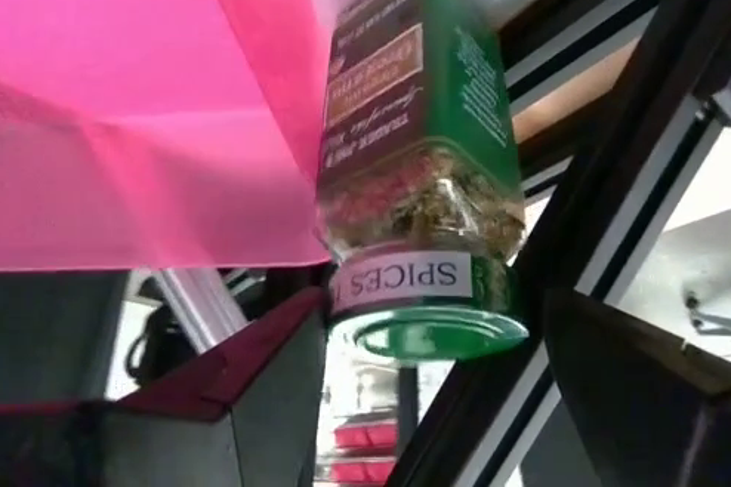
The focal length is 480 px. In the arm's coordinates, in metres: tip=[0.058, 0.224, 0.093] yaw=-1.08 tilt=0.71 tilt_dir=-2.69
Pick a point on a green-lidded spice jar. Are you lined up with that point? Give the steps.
Green-lidded spice jar: pixel (418, 147)
Where the gripper would land if lowered vertically: (444, 303)
Offset right in the image: about -0.007 m
Offset up in the image: about 0.027 m
Image right, in the arm's axes = (cos(yaw), sin(yaw)) = (cos(-1.08), sin(-1.08)) = (0.471, -0.882)
Image up, in the arm's axes = (-sin(yaw), cos(yaw)) = (0.882, 0.471)
Move = offset right * image right + offset up * image up = -0.007 * (0.471, -0.882) + 0.027 * (0.882, 0.471) = (0.021, 0.019) m
New position = tip + move = (0.058, 0.224) + (0.021, 0.019) = (0.079, 0.243) m
Distance to move = sqrt(0.021^2 + 0.019^2) = 0.028 m
Lined up (within 0.02 m)? 0.028 >= 0.02, so no
